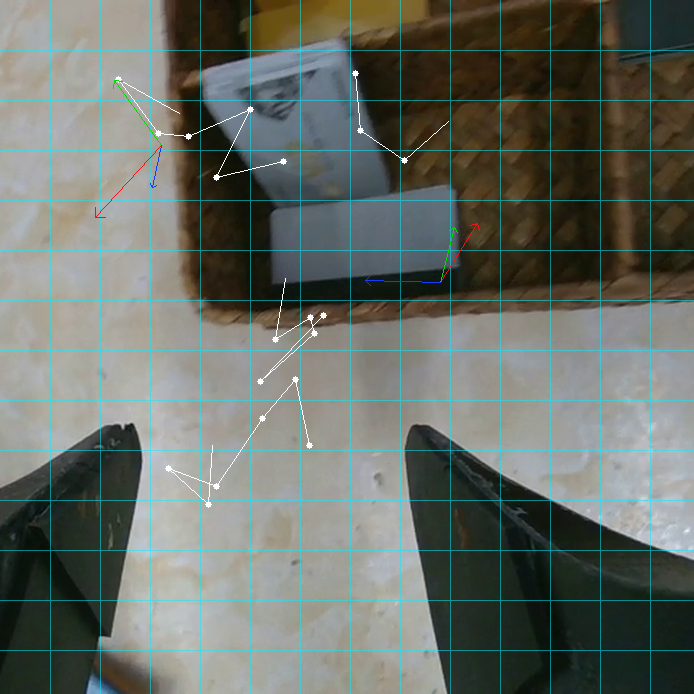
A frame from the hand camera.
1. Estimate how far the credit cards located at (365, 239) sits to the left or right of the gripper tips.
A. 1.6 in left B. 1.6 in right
B
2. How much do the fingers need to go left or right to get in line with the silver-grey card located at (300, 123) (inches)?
0.4 in right
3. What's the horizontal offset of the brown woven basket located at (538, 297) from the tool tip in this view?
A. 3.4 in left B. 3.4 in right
B
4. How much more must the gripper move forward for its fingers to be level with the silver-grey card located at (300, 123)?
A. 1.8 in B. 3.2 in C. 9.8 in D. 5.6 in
D
